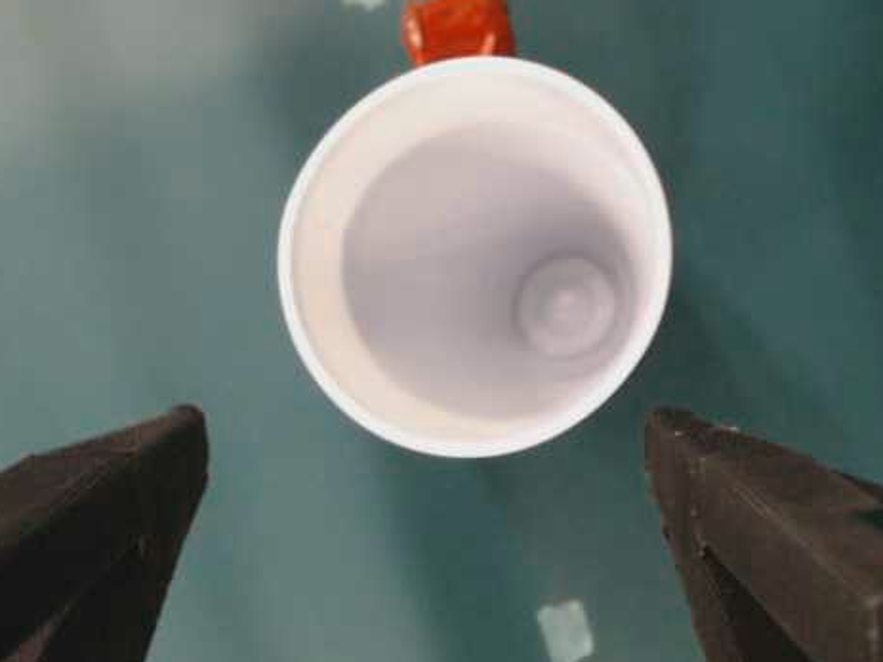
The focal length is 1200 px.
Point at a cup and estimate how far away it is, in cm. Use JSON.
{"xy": [473, 248], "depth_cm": 28.7}
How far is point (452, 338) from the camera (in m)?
0.28
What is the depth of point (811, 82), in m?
0.31
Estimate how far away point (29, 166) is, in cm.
33.2
